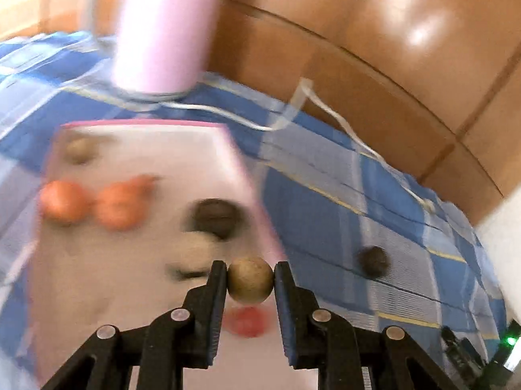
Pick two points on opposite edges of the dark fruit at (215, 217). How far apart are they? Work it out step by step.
True size ≈ 4.4 cm
Endpoints: (191, 208), (241, 227)
Apparent size = √((241 − 191)² + (227 − 208)²) = 53 px
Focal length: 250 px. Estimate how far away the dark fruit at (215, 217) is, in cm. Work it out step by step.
Distance from the camera = focal length × true size / apparent size = 250 × 4.4 / 53 = 20.8 cm
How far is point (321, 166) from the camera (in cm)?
36.4
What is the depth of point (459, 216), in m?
0.52
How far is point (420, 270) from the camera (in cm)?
31.5
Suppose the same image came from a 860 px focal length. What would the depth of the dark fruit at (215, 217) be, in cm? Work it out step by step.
Distance from the camera = focal length × true size / apparent size = 860 × 4.4 / 53 = 71.4 cm
